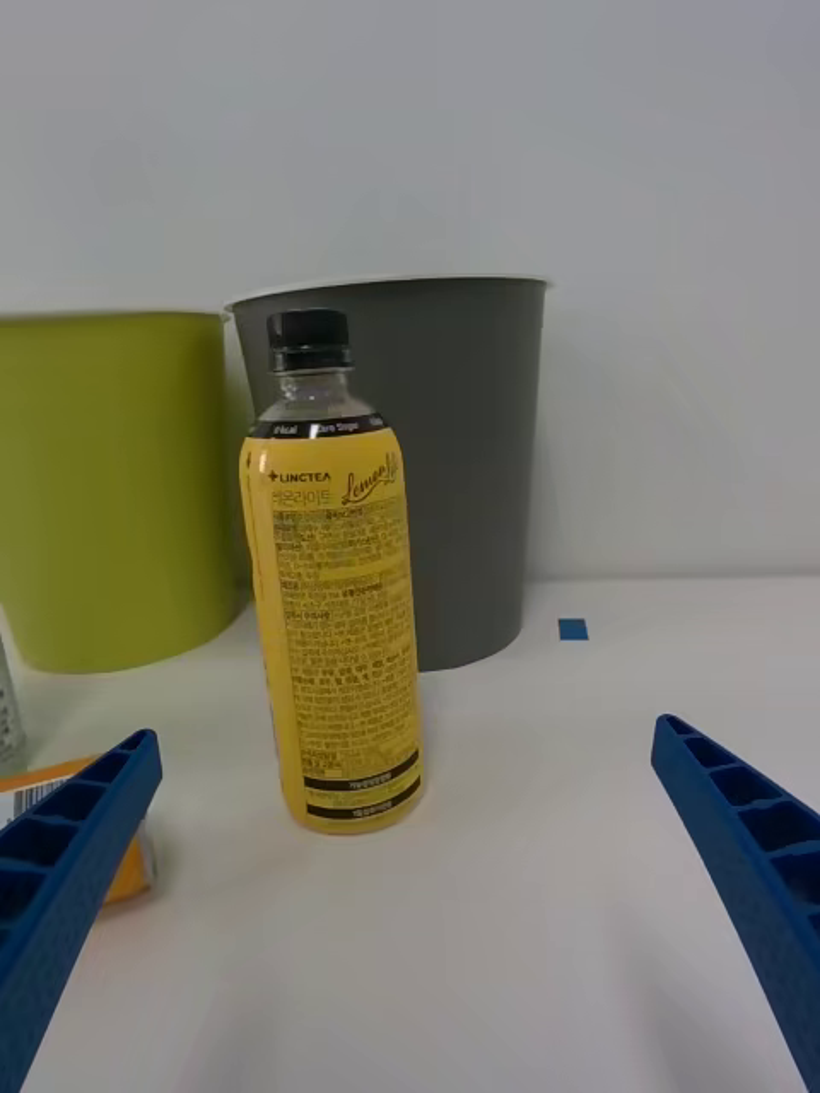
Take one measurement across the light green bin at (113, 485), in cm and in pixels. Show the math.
Physical span: about 22.8 cm
Edges: (116, 313), (126, 668)
Span in the image = sqrt((126 - 116)^2 + (668 - 313)^2) = 355 px
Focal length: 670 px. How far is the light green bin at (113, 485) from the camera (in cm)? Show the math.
Depth = focal length * physical span / span in the image = 670 * 22.8 / 355 = 43.0 cm
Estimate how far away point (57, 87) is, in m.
0.496
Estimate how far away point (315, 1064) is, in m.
0.186
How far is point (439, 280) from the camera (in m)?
0.337
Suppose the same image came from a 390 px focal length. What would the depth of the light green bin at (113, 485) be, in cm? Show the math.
Depth = focal length * physical span / span in the image = 390 * 22.8 / 355 = 25.0 cm
